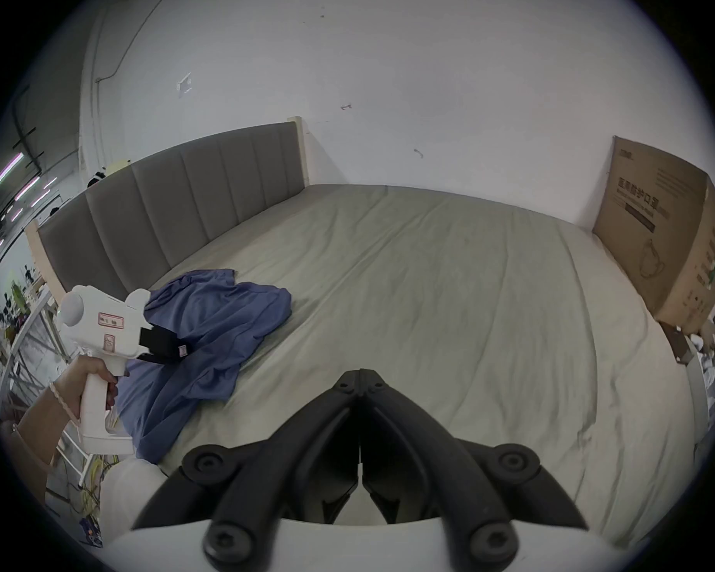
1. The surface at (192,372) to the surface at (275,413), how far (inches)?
6.0
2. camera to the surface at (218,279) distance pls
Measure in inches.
17.1
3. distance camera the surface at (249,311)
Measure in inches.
13.9
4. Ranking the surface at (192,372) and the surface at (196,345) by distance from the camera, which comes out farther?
surface at (196,345)
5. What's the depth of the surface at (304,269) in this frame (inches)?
17.9
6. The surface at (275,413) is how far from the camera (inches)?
9.1
